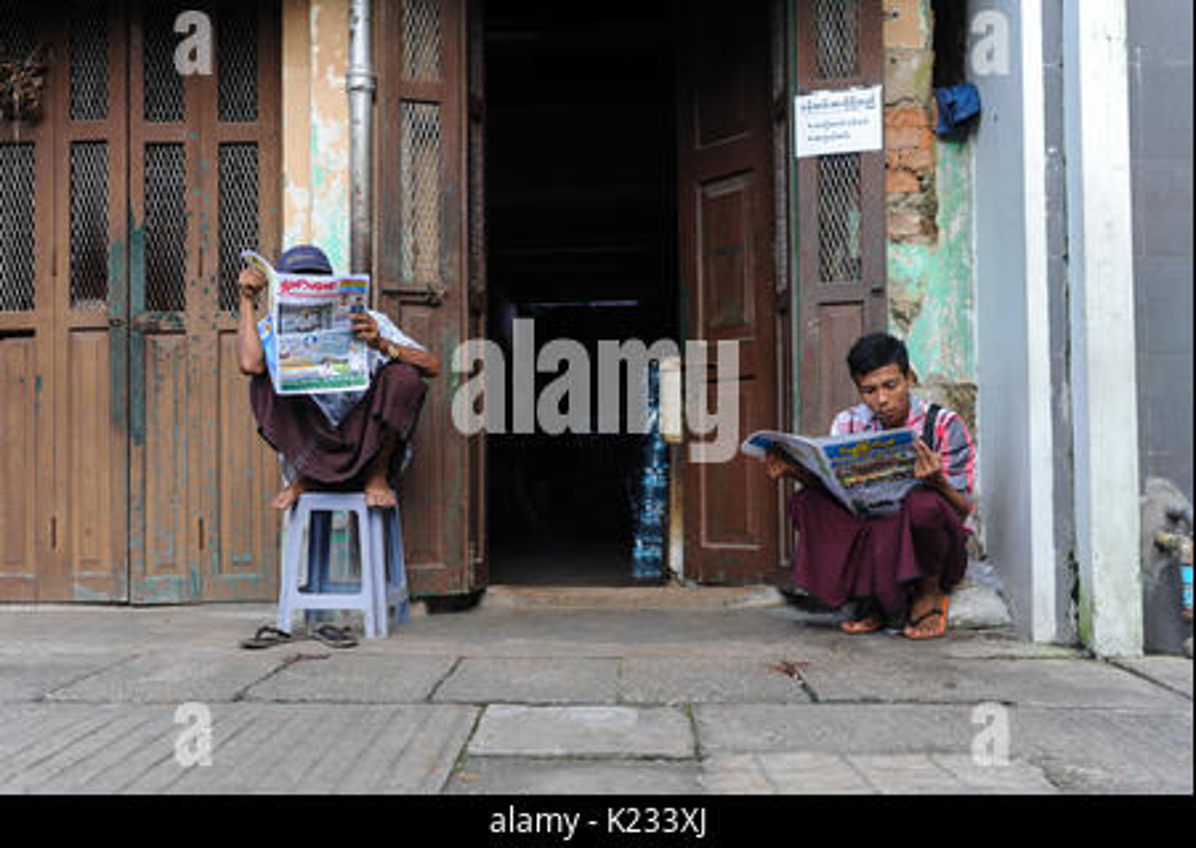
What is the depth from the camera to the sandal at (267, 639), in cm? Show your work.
Edges: (240, 647), (292, 634)
True span parallel to the image plane: about 20.2 cm
Apparent span = sqrt((292 - 240)^2 + (647 - 634)^2) = 54 px
Focal length: about 1030 px
Distance = focal length * true span / apparent span = 1030 * 20.2 / 54 = 385.3 cm
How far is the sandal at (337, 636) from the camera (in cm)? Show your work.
Edges: (311, 631), (358, 641)
True span parallel to the image plane: about 17.8 cm
Apparent span = sqrt((358 - 311)^2 + (641 - 631)^2) = 48 px
Distance = focal length * true span / apparent span = 1030 * 17.8 / 48 = 382.0 cm
